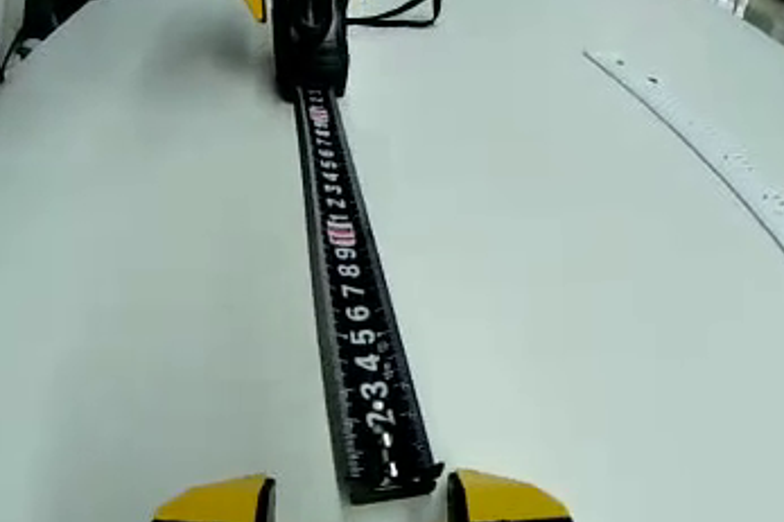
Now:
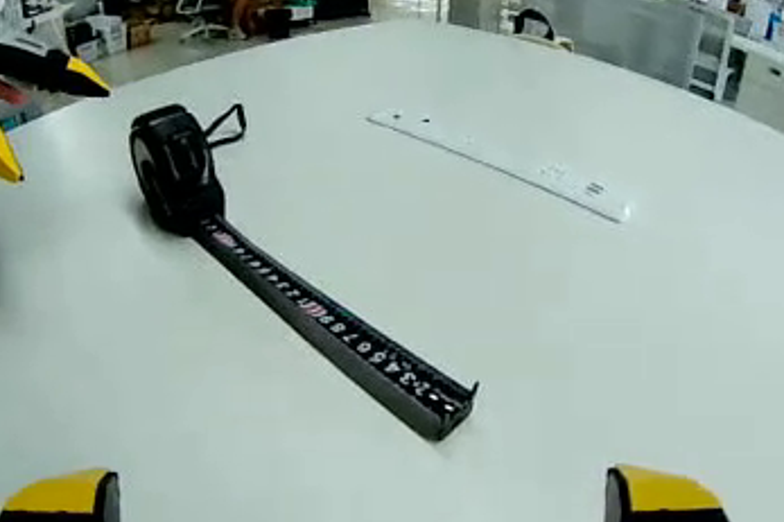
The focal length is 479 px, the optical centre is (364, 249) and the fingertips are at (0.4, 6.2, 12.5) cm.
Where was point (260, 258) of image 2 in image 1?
[339, 150]
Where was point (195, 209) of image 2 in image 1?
[309, 75]
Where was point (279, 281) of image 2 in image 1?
[334, 182]
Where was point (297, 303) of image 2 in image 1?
[328, 217]
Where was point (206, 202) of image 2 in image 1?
[324, 70]
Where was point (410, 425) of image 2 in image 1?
[339, 450]
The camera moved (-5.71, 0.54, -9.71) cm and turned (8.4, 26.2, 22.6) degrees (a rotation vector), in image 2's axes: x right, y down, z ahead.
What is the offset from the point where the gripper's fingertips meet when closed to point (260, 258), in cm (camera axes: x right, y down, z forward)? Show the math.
Match in image 1: (339, 150)
Lens distortion: small
Corrected for the turn = (339, 150) rotated by (-8.4, -26.2, -22.6) degrees = (76, 278)
Parallax in x = 76 - 260 = -184 px
Pixels from centre = 76 - 364 = -288 px
Depth = (focal length × move right - pixels from centre × move ahead) / parallax = (479 × (-5.71) - (-288) × (-9.71)) / (-184) = (-2735.09 - 2796.48) / (-184) = -5531.57 / (-184) = 30.1 cm
Right of the camera = (x - centre x) × depth / focal length = (260 - 364) × 30.1 / 479 = -6.5 cm
Down from the camera = (y - centre y) × depth / focal length = (258 - 249) × 30.1 / 479 = 0.6 cm
Offset = (right, down, depth) - fingertips = (-6.5, 0.6, 30.1) - (0.4, 6.2, 12.5) = (-6.9, -5.6, 17.6) cm
Between the fingers? no
